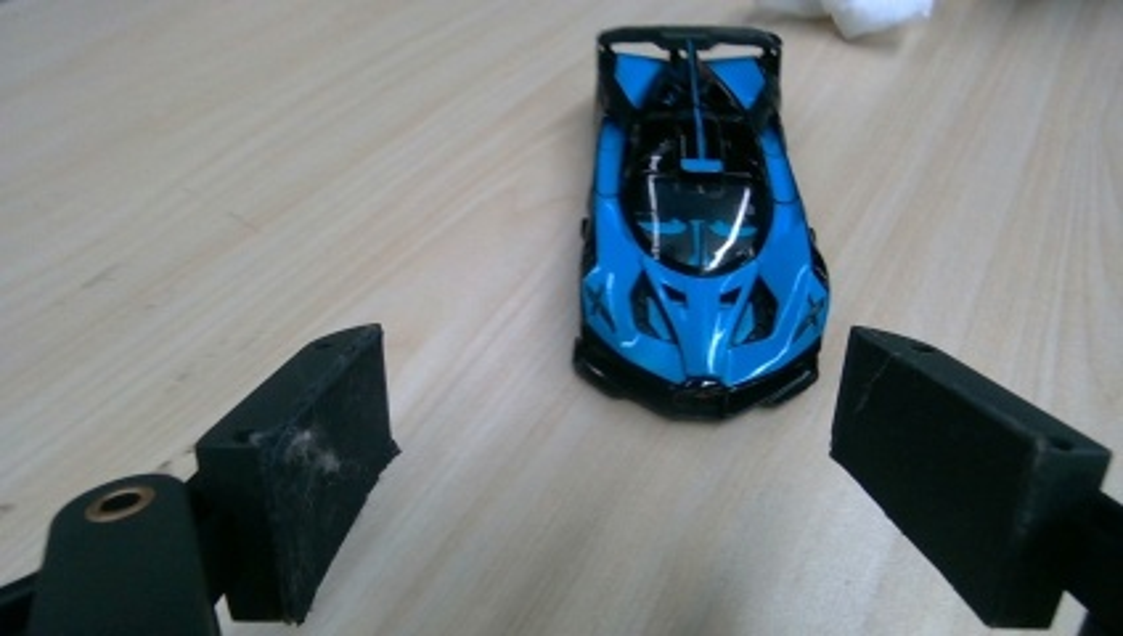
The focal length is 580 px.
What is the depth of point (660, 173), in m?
0.174
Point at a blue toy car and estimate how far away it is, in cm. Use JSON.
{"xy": [703, 268], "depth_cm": 15.8}
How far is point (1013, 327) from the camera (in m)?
0.171
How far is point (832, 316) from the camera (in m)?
0.176
